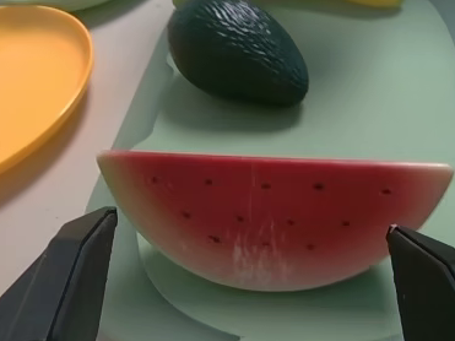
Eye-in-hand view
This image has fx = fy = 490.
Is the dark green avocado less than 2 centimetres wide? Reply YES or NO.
NO

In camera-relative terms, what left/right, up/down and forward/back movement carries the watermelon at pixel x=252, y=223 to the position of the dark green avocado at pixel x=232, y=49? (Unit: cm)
left by 0.4 centimetres; up by 9.6 centimetres; forward by 8.5 centimetres

